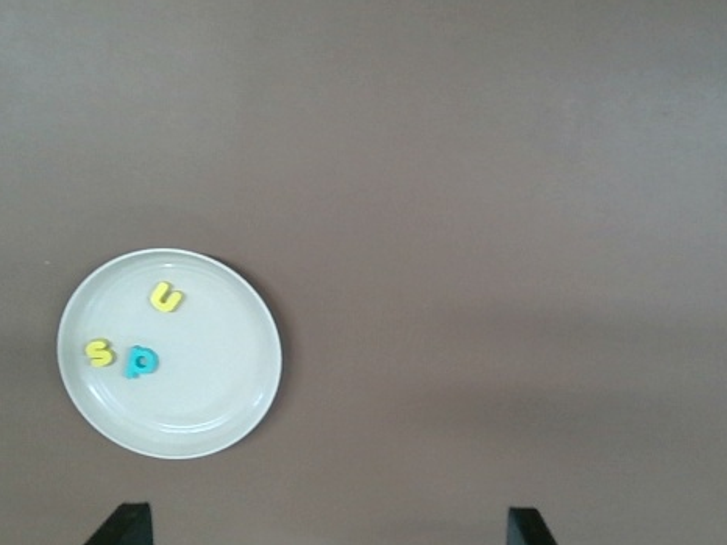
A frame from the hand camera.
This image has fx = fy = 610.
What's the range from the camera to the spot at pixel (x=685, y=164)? Roughly 55.4 centimetres from the viewpoint.
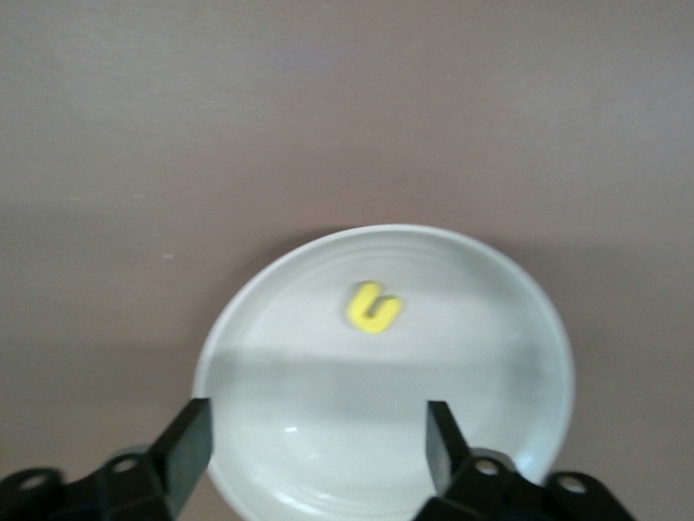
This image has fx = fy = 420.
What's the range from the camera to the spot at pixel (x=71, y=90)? Roughly 19.9 centimetres from the viewpoint.
